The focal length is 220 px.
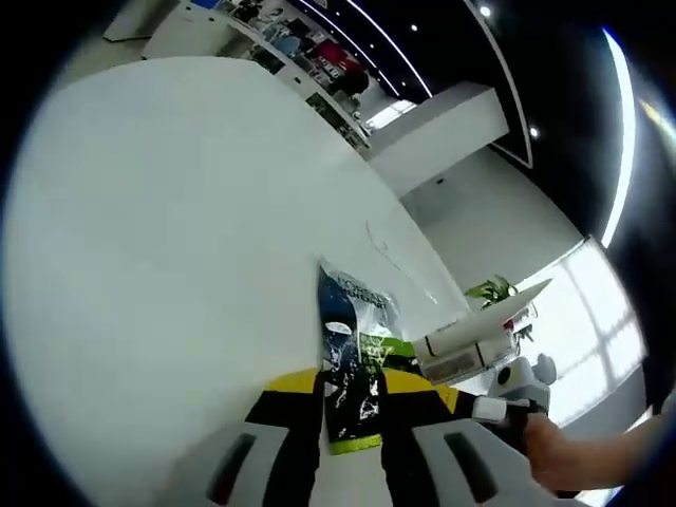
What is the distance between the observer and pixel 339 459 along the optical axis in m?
0.098

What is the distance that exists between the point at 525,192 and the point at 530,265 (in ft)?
3.586

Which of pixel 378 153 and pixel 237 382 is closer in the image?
pixel 237 382

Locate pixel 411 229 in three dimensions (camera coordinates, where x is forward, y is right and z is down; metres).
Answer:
(0.810, 0.238, -0.144)

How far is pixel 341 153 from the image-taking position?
0.538m

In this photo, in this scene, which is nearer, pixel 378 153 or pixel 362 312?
pixel 362 312

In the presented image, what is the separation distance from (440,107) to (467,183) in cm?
129.4

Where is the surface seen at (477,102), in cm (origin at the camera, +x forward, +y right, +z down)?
(171.8, 150.4, -191.5)

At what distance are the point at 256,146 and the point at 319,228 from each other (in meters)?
0.120

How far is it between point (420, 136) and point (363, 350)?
8.572ft

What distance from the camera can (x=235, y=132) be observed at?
0.182 meters

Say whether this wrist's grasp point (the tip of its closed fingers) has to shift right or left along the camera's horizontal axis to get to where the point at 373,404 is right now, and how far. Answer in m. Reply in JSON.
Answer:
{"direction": "right", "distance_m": 0.021}

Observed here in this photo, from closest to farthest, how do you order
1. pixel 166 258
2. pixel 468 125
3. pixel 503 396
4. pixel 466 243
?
1. pixel 166 258
2. pixel 503 396
3. pixel 468 125
4. pixel 466 243

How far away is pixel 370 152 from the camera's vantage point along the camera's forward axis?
7.849ft

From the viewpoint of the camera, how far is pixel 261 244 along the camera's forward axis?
147 millimetres

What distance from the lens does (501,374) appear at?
190 millimetres

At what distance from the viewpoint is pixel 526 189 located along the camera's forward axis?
7.219 feet

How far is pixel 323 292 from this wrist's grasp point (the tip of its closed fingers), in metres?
0.060

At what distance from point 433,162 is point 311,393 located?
2858mm

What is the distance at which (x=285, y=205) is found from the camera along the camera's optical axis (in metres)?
0.196

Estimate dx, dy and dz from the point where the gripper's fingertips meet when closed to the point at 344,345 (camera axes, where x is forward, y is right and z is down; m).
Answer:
(0.033, 0.000, 0.007)

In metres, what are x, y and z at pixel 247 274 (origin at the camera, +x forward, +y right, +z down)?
(0.125, -0.060, 0.004)

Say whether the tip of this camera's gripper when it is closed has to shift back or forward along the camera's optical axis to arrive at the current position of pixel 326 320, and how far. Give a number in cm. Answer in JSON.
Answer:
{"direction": "forward", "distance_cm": 3.4}

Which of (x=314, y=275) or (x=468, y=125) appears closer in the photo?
(x=314, y=275)

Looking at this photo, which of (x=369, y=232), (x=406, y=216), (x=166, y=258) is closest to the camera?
(x=166, y=258)

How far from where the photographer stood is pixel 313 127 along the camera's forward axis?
1.514ft

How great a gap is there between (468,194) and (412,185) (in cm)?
93.4
